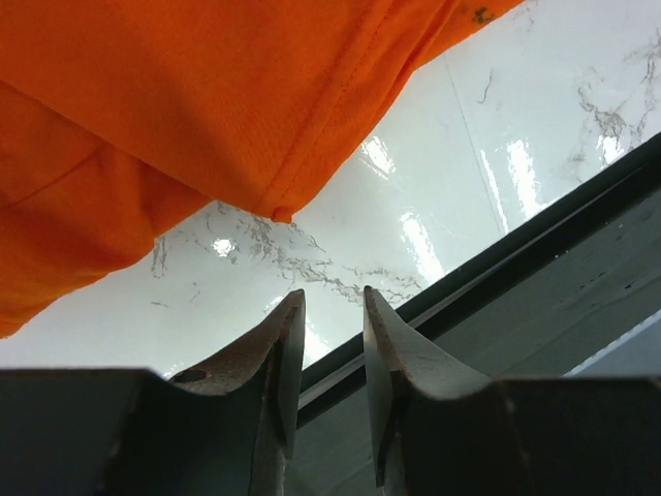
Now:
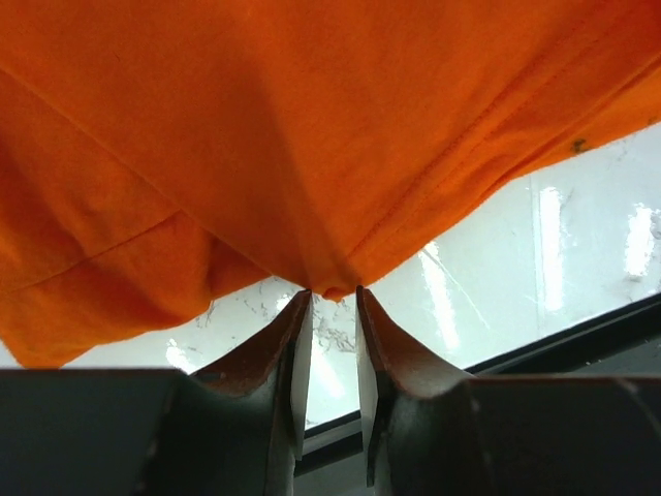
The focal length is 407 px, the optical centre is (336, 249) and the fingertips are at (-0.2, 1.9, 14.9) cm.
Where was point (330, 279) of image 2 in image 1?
[273, 196]
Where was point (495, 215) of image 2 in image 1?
[421, 107]
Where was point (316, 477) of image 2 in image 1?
[314, 424]
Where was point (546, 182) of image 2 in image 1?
[463, 62]
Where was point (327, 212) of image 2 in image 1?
[250, 120]
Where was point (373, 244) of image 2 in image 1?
[304, 149]
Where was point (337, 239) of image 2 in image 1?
[266, 148]
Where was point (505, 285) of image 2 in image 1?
[453, 184]
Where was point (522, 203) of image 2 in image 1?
[445, 90]
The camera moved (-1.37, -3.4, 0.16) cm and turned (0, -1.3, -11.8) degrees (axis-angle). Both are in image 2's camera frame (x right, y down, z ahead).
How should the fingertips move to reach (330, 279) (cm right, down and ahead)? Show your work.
In image 1: (273, 196)
Lens distortion: small
Corrected for the turn = (273, 196) rotated by (0, 1.3, 11.8) degrees = (294, 185)
Shift in y = 185 - 279 = -94 px
Pixels from centre = 185 - 249 = -64 px
Depth = (focal length × move down - pixels from centre × move ahead) / shift = (407 × (-3.4) - (-64) × 0.16) / (-94) = (-1383.8 - (-10.24)) / (-94) = -1373.56 / (-94) = 14.6 cm
Right of the camera = (x - centre x) × depth / focal length = (330 - 336) × 14.6 / 407 = -0.2 cm
Down from the camera = (y - centre y) × depth / focal length = (279 - 249) × 14.6 / 407 = 1.1 cm
Offset = (right, down, depth) - fingertips = (-0.2, 1.1, 14.6) - (-0.2, 1.9, 14.9) = (0.0, -0.8, -0.3) cm
Between the fingers? yes
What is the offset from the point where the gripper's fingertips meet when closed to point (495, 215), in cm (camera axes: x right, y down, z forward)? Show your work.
In image 1: (421, 107)
Lens distortion: small
Corrected for the turn = (421, 107) rotated by (0, 1.3, 11.8) degrees = (458, 128)
Shift in y = 128 - 215 = -87 px
Pixels from centre = 128 - 249 = -121 px
Depth = (focal length × move down - pixels from centre × move ahead) / shift = (407 × (-3.4) - (-121) × 0.16) / (-87) = (-1383.8 - (-19.36)) / (-87) = -1364.44 / (-87) = 15.7 cm
Right of the camera = (x - centre x) × depth / focal length = (495 - 336) × 15.7 / 407 = 6.1 cm
Down from the camera = (y - centre y) × depth / focal length = (215 - 249) × 15.7 / 407 = -1.3 cm
Offset = (right, down, depth) - fingertips = (6.1, -1.3, 15.7) - (-0.2, 1.9, 14.9) = (6.3, -3.2, 0.8) cm
Between the fingers? no
